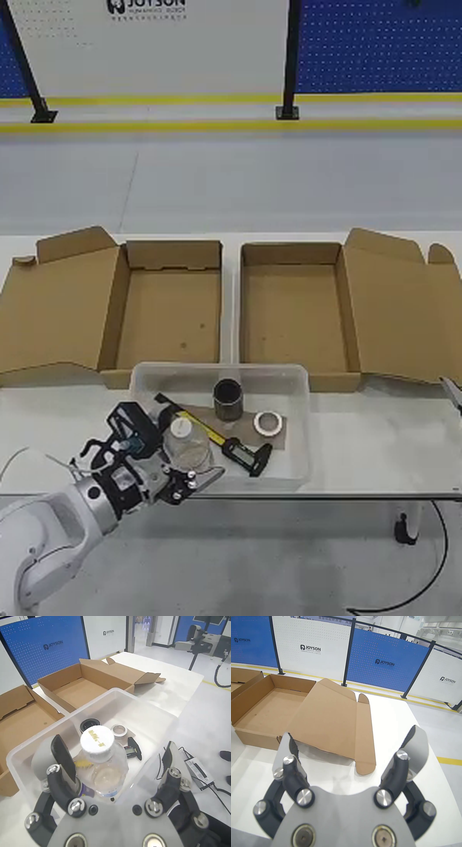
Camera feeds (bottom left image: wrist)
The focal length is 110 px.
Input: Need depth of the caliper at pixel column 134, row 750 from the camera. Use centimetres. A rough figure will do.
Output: I'd say 27 cm.
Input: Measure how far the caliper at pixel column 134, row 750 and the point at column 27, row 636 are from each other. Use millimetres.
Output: roughly 2498 mm
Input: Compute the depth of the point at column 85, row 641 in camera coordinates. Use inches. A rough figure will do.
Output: 90 in, roughly.
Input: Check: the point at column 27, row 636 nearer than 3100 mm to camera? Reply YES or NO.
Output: YES
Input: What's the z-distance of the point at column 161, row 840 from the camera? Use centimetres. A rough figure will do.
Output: The camera is 4 cm from the point at column 161, row 840.
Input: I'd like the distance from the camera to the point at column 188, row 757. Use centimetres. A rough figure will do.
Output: Around 102 cm.
